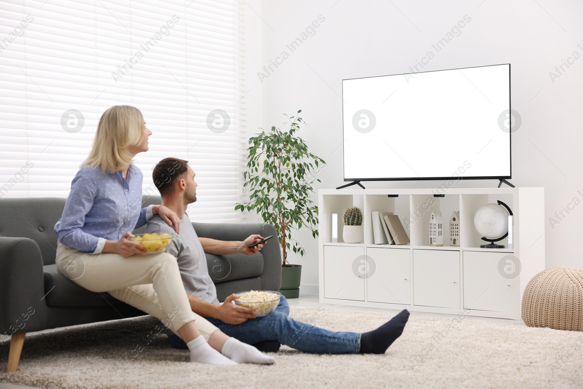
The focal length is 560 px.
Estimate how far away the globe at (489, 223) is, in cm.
343.4
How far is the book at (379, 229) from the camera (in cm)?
385.2
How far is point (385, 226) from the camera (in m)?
3.832
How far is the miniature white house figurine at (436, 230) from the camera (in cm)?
367.4
